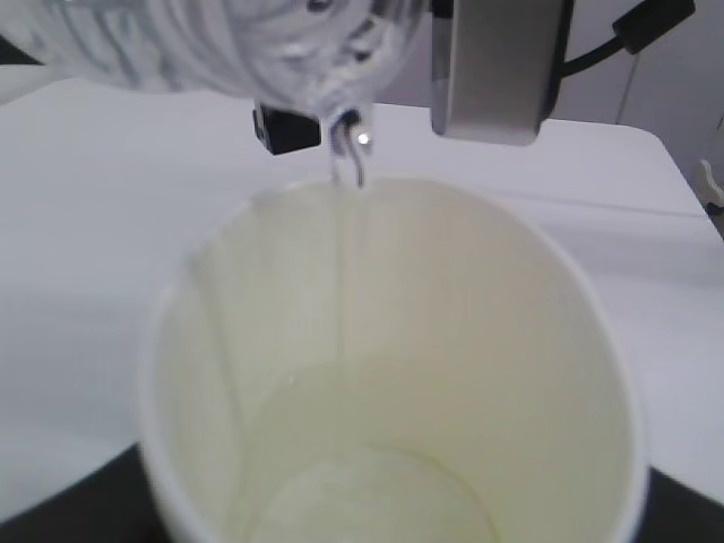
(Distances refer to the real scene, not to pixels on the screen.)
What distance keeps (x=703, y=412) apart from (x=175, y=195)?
0.340 metres

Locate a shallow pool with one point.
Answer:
[372, 487]

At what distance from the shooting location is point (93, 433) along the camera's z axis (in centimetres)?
22.4

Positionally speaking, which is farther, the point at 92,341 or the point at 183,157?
the point at 183,157

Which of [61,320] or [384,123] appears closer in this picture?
[61,320]

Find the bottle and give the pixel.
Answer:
(227, 46)

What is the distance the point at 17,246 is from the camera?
336 millimetres

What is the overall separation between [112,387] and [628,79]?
75.07 inches

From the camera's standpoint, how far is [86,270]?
12.50 inches

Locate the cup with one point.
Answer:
[475,306]

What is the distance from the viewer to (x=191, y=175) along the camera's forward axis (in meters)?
0.426

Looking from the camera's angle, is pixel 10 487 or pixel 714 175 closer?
pixel 10 487

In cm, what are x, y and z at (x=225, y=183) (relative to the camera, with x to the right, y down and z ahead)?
(-10.2, -5.2, 41.7)

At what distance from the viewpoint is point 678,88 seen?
5.902 ft

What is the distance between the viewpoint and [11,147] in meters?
0.455

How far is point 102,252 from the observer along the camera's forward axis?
13.13 inches

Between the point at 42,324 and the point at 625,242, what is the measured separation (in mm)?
345

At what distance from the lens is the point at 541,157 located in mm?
483

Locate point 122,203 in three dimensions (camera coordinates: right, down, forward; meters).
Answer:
(-0.165, -0.034, 0.385)

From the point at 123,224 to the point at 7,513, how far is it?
7.94 inches
